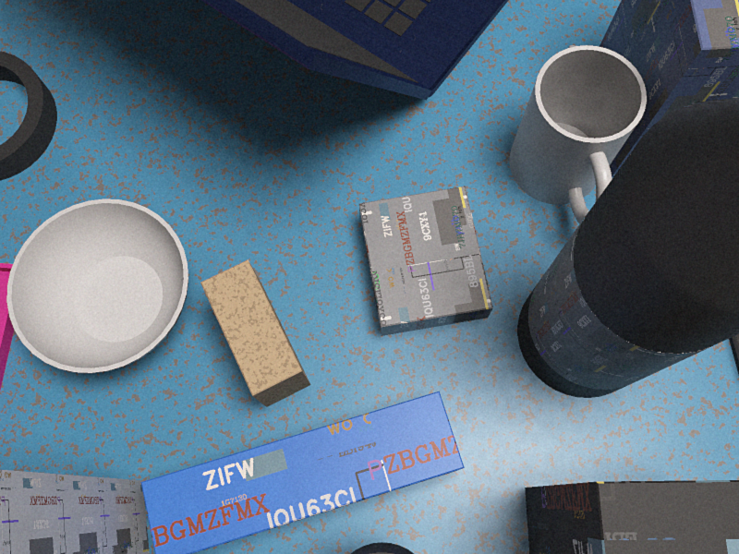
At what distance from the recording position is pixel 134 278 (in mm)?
512

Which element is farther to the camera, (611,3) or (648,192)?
(611,3)

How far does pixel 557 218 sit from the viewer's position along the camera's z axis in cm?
52.4

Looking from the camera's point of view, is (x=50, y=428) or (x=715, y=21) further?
(x=50, y=428)

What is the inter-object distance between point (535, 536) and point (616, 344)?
15.4 cm

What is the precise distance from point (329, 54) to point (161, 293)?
223 mm

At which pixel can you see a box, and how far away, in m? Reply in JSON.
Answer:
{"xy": [300, 475], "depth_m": 0.434}

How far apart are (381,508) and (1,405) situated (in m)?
0.267

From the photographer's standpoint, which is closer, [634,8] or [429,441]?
[429,441]

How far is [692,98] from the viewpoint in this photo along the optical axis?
1.407ft

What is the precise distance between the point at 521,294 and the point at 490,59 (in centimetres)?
19.0

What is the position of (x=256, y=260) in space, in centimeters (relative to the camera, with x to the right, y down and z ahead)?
(-8.1, -1.2, 51.9)

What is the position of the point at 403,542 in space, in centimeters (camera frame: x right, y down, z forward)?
(2.1, 16.9, 46.1)

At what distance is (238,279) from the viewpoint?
0.455 metres

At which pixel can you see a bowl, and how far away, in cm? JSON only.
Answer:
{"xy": [98, 286], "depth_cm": 51.1}

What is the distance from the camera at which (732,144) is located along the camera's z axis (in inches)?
9.35

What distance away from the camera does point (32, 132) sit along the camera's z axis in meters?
0.526

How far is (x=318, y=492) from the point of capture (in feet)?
1.415

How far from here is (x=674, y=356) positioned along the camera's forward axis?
0.345m
